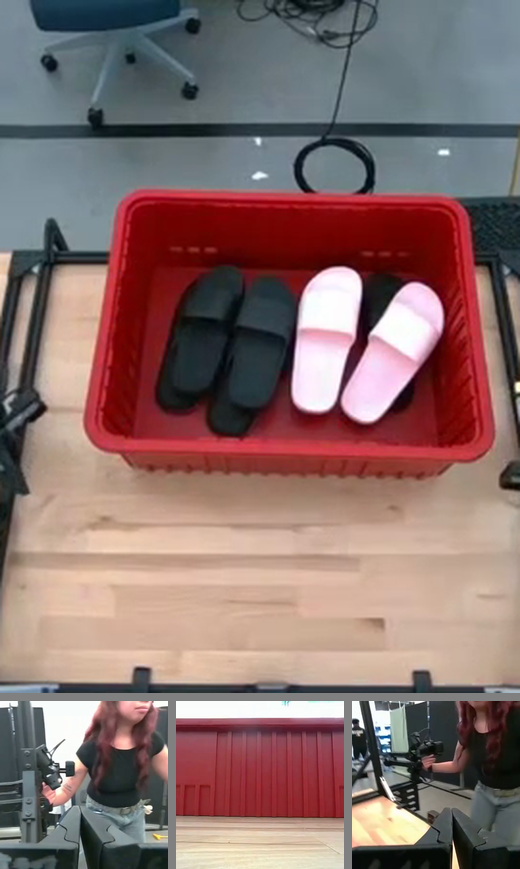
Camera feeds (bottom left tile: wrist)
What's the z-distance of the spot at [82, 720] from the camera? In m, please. 2.08
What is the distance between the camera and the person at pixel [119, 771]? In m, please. 0.73
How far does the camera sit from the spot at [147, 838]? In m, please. 2.16
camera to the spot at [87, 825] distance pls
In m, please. 0.08
